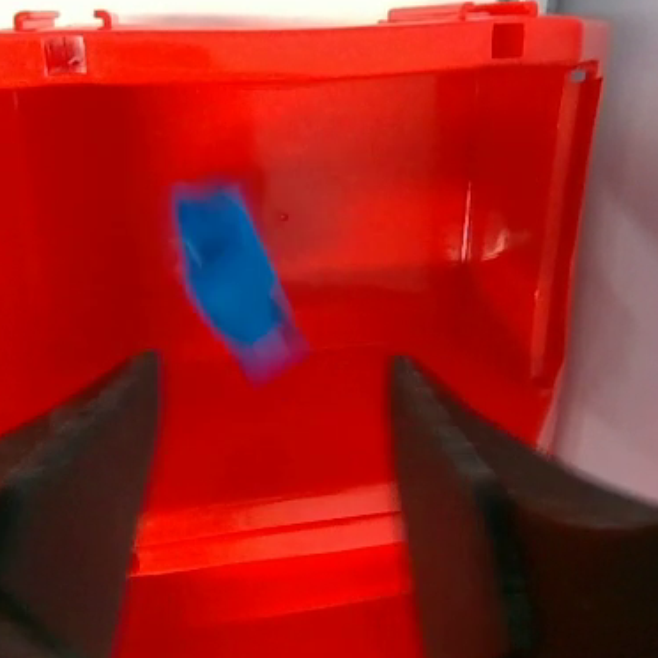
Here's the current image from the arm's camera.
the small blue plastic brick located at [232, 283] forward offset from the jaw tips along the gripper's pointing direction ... 0.041 meters.
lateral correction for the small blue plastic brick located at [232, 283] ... Left.
